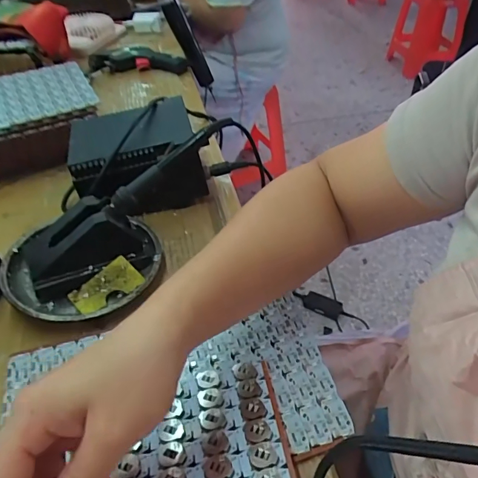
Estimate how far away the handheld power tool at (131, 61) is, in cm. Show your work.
Edge pixels: (88, 59), (187, 61)
Real size parallel to the image plane ~ 18.7 cm
Size in the image = sqrt((187 - 88)**2 + (61 - 59)**2) = 99 px
Focal length ~ 410 px
Distance from the camera = focal length * real size / size in the image = 410 * 18.7 / 99 = 77.4 cm
